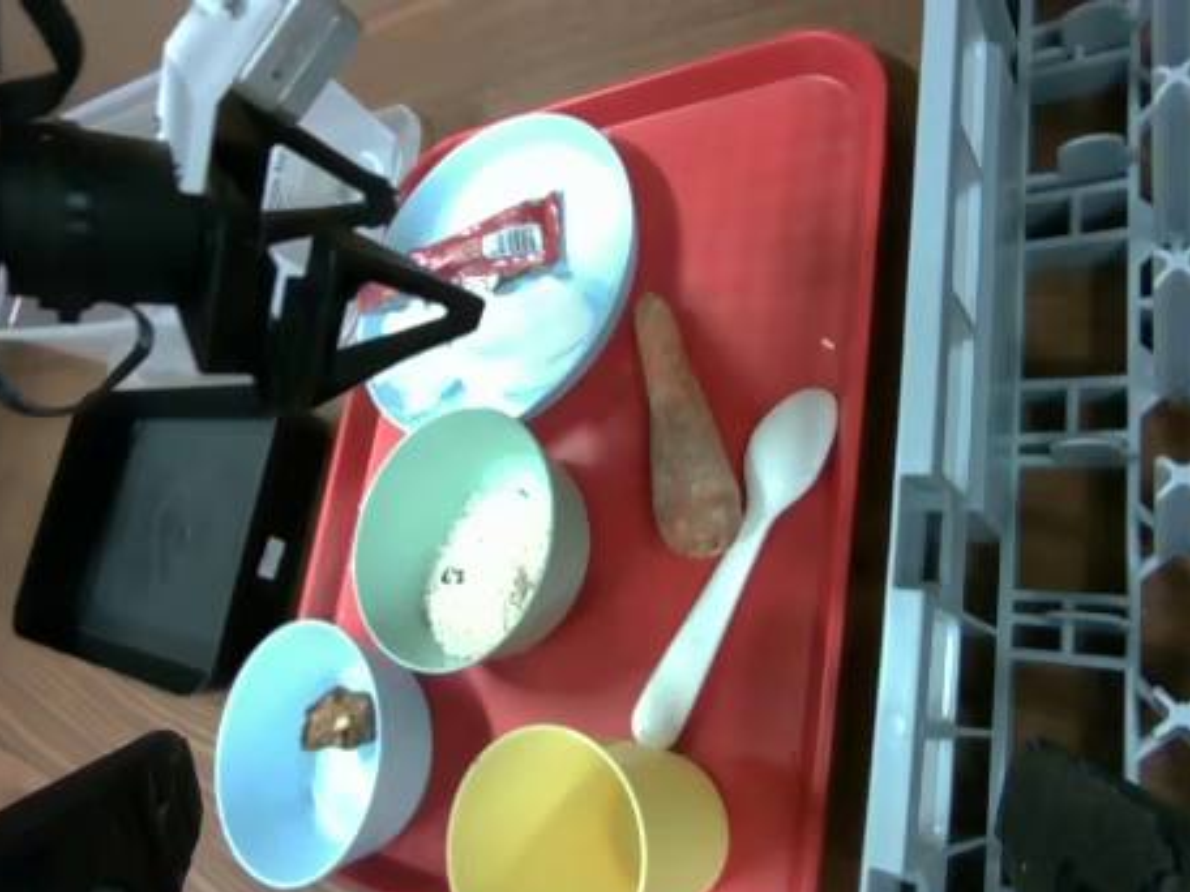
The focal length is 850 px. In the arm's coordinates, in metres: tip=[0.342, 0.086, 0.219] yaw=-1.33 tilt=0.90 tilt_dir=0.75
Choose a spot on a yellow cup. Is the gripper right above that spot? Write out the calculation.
Yellow cup: pixel (567, 835)
Where the gripper would land: (891, 766)
Error right in the picture ~ -0.136 m
Error up in the picture ~ -0.026 m
Picture right, in the arm's axes = (cos(yaw), sin(yaw)) = (cos(-1.33), sin(-1.33)) = (0.238, -0.971)
Picture up, in the arm's axes = (-sin(yaw), cos(yaw)) = (0.971, 0.238)
Move = error right * picture right + error up * picture up = -0.136 * (0.238, -0.971) + (-0.026) * (0.971, 0.238) = (-0.058, 0.126) m
New position = tip + move = (0.342, 0.086) + (-0.058, 0.126) = (0.284, 0.212) m
Length of the move = sqrt((-0.058)**2 + 0.126**2) = 0.139 m
Lined up (within 0.02 m)? 0.139 >= 0.02, so no
